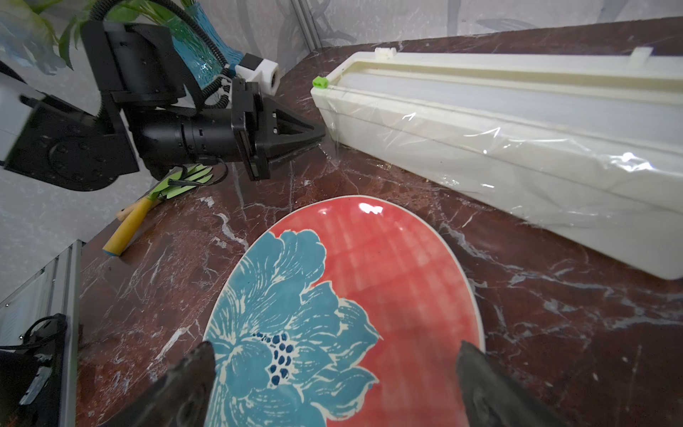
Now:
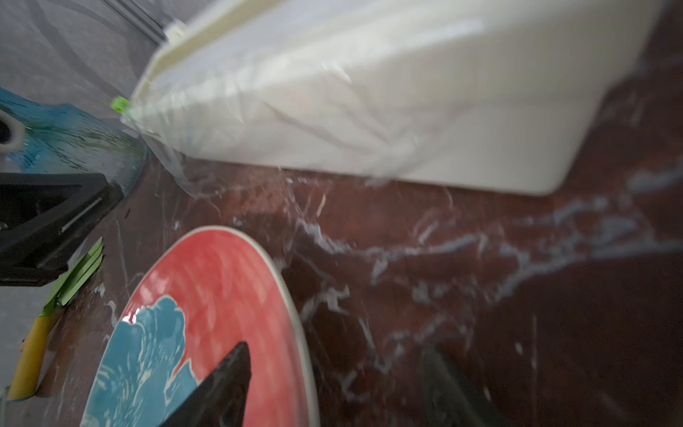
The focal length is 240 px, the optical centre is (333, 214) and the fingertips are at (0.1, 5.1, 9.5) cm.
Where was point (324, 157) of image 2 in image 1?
[499, 192]
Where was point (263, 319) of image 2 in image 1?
[420, 276]
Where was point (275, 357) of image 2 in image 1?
[430, 302]
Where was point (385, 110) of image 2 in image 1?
[602, 190]
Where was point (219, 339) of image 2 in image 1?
[364, 277]
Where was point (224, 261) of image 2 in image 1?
[382, 226]
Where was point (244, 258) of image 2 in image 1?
[409, 230]
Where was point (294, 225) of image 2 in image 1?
[438, 225]
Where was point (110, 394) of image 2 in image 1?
[247, 279]
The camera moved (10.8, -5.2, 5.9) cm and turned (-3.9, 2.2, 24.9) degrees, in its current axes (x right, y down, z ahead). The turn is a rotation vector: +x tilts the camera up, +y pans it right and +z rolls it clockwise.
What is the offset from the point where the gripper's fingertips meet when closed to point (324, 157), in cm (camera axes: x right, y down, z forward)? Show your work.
Same point in image 1: (499, 192)
Lens distortion: small
With the camera's turn undone = (499, 192) rotated by (3.9, -2.2, -24.9) degrees = (461, 111)
Disparity in x = 461 - 324 = 137 px
Pixels from centre = 461 - 333 = 128 px
Depth = (focal length · move right - pixels from centre · move ahead) / disparity = (240 · 10.8 - 128 · 5.9) / 137 = (2592 - 755.2) / 137 = 1836.8 / 137 = 13.4 cm
Right of the camera ≈ -0.5 cm
Down from the camera ≈ -3.0 cm
Offset = (right, down, depth) - fingertips = (-0.5, -3.0, 13.4) - (0.1, 5.1, 9.5) = (-0.6, -8.1, 3.9) cm
Between the fingers? no
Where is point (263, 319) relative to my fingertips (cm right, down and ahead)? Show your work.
Same point in image 1: (420, 276)
Lens distortion: small
With the camera's turn undone = (420, 276) rotated by (3.9, -2.2, -24.9) degrees = (423, 219)
Disparity in x = 423 - 263 = 160 px
Pixels from centre = 423 - 333 = 90 px
Depth = (focal length · move right - pixels from centre · move ahead) / disparity = (240 · 10.8 - 90 · 5.9) / 160 = (2592 - 531) / 160 = 2061 / 160 = 12.9 cm
Right of the camera ≈ -3.8 cm
Down from the camera ≈ 5.2 cm
Offset = (right, down, depth) - fingertips = (-3.8, 5.2, 12.9) - (0.1, 5.1, 9.5) = (-3.9, 0.1, 3.4) cm
Between the fingers? no
